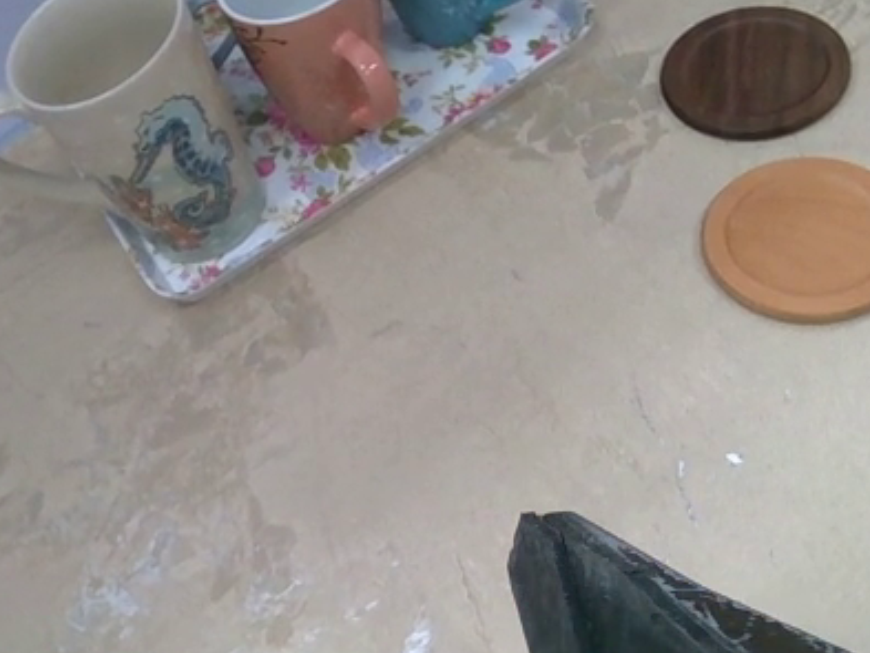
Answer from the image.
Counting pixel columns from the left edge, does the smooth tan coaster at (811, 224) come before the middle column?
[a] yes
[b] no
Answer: [b] no
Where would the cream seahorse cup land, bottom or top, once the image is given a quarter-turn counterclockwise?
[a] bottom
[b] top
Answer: [a] bottom
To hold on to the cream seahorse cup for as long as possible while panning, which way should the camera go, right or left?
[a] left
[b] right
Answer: [a] left
